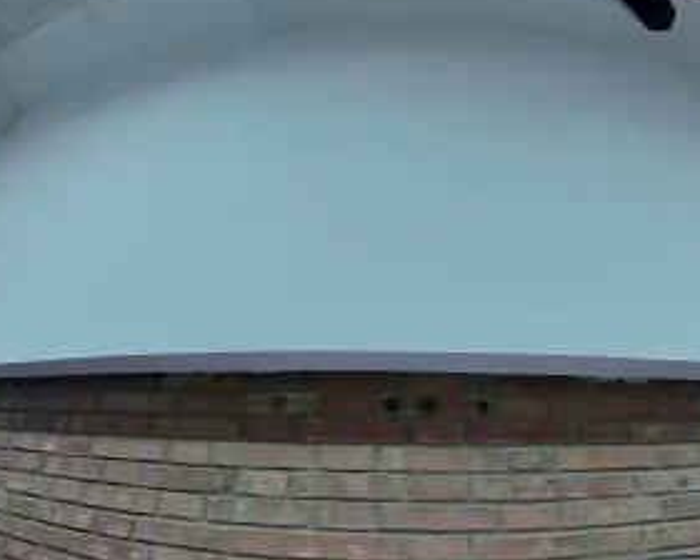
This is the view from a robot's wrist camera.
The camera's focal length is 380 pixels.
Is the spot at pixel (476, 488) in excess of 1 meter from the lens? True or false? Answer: false
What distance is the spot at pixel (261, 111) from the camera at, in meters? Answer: 1.36
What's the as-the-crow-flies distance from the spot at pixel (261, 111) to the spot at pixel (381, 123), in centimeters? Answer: 44
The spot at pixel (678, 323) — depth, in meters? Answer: 0.63
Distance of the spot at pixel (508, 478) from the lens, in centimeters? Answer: 63
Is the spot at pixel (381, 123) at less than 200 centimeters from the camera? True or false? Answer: true
